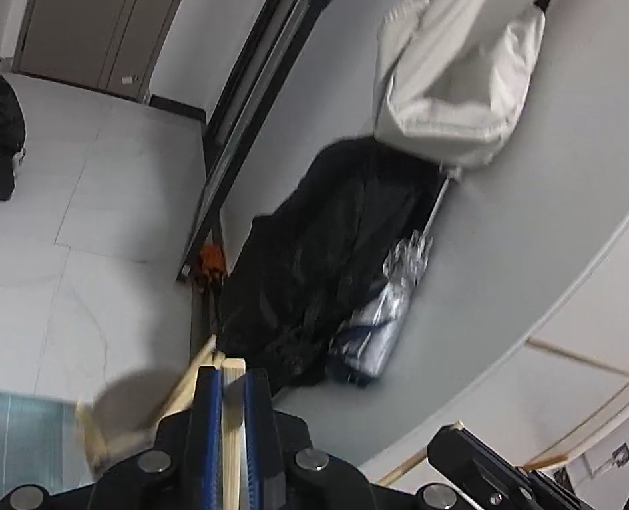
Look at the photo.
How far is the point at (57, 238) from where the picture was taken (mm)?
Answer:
1058 millimetres
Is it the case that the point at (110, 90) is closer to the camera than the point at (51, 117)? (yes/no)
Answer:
no
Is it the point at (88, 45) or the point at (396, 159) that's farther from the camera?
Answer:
the point at (88, 45)
